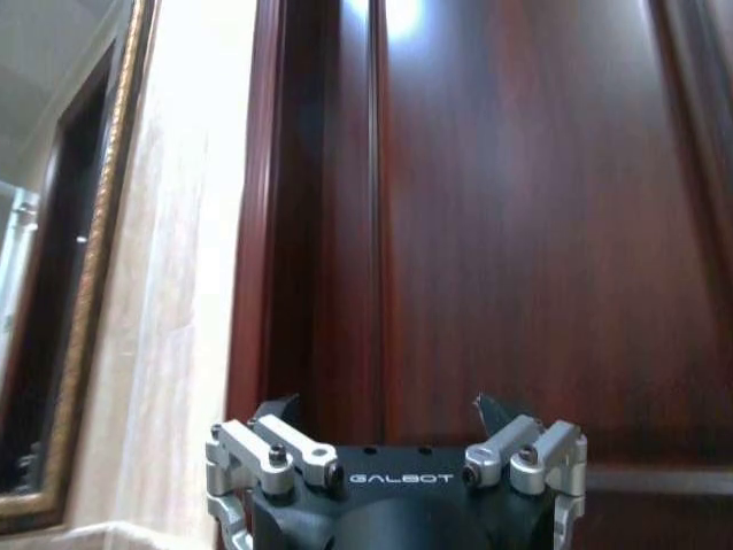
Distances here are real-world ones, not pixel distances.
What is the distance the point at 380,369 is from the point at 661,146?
386mm

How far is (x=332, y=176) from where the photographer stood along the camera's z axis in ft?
2.307

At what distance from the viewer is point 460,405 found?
18.13 inches

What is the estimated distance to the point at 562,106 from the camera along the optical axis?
0.463 meters

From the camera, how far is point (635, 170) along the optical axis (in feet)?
1.302

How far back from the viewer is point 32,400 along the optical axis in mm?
1390

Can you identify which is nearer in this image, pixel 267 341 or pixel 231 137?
pixel 267 341

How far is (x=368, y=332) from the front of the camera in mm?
574

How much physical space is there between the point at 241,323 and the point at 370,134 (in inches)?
12.85

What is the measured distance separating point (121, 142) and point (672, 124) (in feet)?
3.259

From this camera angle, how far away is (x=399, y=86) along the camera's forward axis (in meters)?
0.649

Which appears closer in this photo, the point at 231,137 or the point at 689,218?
the point at 689,218

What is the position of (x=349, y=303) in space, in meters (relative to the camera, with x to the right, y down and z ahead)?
(-0.027, 0.035, 0.610)

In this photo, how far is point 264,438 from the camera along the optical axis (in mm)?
146

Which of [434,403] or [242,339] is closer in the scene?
[434,403]

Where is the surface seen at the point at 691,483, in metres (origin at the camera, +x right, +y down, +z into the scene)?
(0.278, 0.134, 0.315)

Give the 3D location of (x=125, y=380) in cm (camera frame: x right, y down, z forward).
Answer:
(-51.8, 17.0, 80.2)

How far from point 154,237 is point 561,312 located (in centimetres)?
87.3

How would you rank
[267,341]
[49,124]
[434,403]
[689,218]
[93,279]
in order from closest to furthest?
[689,218] → [434,403] → [267,341] → [93,279] → [49,124]

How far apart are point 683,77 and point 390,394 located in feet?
1.418

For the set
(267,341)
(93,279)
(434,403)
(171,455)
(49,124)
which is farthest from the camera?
(49,124)

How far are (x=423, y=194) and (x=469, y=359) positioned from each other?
20.3cm

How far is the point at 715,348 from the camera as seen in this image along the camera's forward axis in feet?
1.073
